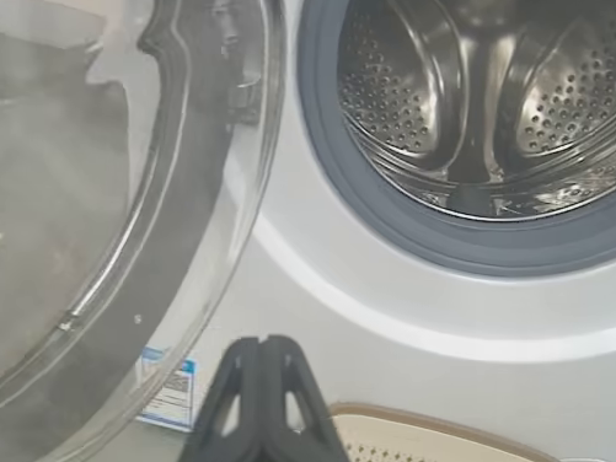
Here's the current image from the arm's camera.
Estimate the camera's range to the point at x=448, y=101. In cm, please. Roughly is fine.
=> The depth is 75 centimeters.
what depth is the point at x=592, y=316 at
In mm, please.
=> Its depth is about 500 millimeters.
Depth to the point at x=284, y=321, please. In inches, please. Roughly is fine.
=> About 21 inches from the camera.
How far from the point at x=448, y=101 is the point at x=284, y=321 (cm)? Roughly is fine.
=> Just about 38 centimeters.
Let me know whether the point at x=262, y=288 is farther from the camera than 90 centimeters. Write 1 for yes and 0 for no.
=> 0
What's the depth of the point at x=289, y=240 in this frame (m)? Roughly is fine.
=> Estimated at 0.50 meters.
